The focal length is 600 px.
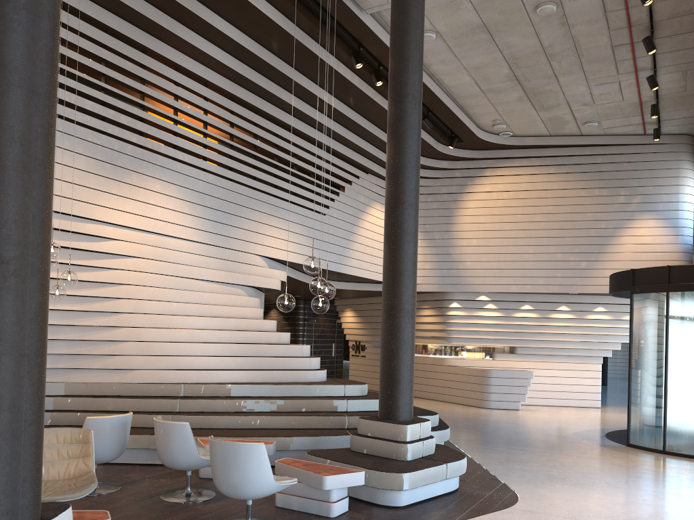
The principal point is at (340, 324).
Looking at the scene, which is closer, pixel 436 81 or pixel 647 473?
pixel 647 473

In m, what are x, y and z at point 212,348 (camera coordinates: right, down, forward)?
(-1.74, 0.32, 8.14)

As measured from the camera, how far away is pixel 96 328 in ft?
24.5

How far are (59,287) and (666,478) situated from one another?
719 centimetres

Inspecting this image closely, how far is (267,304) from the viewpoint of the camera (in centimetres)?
2000

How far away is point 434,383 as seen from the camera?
603 inches

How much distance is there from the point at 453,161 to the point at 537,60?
14.3ft

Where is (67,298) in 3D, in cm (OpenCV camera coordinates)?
(-328, -31, 719)

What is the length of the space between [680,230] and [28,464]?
13585 mm

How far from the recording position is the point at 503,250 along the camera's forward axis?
13792mm

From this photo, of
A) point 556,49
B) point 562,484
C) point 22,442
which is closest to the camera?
point 22,442

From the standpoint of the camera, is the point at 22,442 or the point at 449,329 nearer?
the point at 22,442

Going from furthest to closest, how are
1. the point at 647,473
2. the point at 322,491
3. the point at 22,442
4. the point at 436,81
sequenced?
the point at 436,81 → the point at 647,473 → the point at 322,491 → the point at 22,442

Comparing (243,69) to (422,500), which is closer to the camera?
(422,500)

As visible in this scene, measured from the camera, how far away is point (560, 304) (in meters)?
14.2

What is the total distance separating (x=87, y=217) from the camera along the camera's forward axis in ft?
22.9

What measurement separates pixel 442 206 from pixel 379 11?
21.6ft

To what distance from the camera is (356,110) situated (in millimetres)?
11039

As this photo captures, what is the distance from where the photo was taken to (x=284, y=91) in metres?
9.75

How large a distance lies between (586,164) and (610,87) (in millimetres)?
2924

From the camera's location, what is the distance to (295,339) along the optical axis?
1941 centimetres

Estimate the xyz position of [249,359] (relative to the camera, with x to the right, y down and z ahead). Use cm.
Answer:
(-127, 48, 834)

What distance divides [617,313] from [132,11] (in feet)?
39.3
